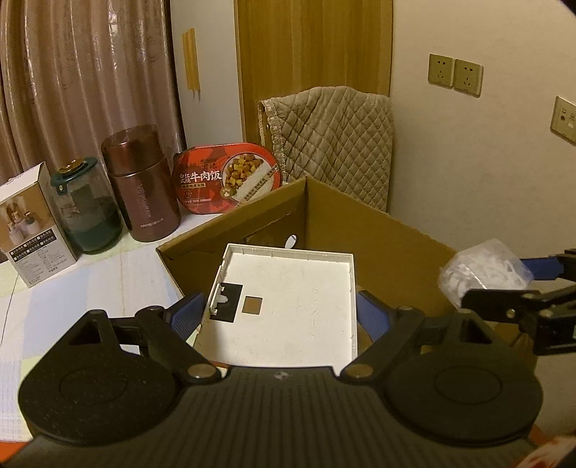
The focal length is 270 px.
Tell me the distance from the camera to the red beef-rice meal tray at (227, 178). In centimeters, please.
approximately 49.1cm
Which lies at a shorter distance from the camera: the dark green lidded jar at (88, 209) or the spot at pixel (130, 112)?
the dark green lidded jar at (88, 209)
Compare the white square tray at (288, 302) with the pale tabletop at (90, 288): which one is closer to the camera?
the white square tray
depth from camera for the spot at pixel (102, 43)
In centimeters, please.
approximately 78.7cm
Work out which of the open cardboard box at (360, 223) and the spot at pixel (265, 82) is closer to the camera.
the open cardboard box at (360, 223)
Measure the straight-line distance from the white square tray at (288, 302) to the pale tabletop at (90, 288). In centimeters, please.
approximately 38.8cm
